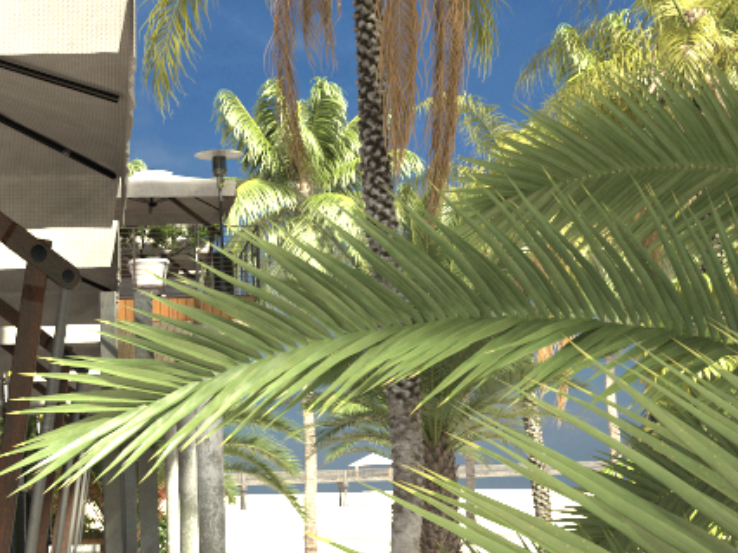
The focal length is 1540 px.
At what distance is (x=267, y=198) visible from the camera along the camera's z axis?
157 feet

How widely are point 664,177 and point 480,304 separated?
1198 millimetres

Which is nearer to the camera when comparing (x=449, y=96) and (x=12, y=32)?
(x=12, y=32)

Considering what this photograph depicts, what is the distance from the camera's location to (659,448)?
137 cm

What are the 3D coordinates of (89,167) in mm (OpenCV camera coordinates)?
(-1064, -415, 5790)

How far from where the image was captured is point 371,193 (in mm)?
18208

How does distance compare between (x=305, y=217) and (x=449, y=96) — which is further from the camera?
(x=305, y=217)

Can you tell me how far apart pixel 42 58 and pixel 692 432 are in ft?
11.6

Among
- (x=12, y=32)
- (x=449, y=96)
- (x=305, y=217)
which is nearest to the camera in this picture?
(x=12, y=32)

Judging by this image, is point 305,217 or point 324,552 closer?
point 305,217

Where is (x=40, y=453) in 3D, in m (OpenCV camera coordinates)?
(-0.55, 0.29, 2.52)

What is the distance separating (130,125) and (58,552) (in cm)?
401

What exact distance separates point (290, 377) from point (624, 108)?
61.3 ft

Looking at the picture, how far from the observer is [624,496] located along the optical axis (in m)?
1.32

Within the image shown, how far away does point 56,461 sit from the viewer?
2.52 metres

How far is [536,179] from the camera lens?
3.87 metres

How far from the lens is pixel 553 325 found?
2443 millimetres

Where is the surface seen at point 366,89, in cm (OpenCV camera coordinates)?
(-4, -222, 1832)

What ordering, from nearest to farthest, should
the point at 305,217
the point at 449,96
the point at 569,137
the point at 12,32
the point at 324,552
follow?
the point at 12,32 < the point at 569,137 < the point at 449,96 < the point at 305,217 < the point at 324,552

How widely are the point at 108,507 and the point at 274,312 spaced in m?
0.44

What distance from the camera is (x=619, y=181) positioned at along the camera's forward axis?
372cm

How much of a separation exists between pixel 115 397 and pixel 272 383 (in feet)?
1.14

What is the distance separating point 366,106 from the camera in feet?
60.0
